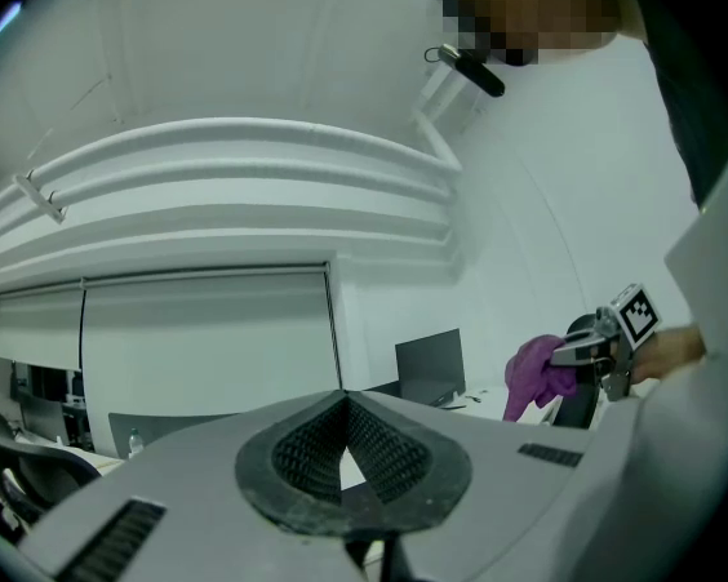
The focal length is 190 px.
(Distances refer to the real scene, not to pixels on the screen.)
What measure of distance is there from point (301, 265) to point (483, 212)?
1437 millimetres

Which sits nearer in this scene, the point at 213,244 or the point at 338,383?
the point at 213,244

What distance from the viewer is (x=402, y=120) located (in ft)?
5.372

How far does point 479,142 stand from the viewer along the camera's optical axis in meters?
1.288

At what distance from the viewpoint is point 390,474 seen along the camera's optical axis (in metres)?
0.063

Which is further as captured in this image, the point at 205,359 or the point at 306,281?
the point at 306,281

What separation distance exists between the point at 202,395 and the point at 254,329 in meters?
0.493

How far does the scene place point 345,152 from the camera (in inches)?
53.83

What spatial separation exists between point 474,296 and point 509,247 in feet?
1.493

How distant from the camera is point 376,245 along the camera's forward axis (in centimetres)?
131.3

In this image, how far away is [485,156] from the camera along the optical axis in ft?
4.176

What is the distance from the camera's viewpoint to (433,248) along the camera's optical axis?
1567mm

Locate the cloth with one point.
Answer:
[535, 373]

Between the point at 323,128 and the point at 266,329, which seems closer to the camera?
the point at 323,128

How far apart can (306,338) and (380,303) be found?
499 millimetres

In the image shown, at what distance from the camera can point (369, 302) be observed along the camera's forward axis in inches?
45.74

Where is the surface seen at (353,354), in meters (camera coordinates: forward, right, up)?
(0.999, -0.056, -0.336)

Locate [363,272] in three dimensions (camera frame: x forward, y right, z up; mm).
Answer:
(1205, -4, 113)
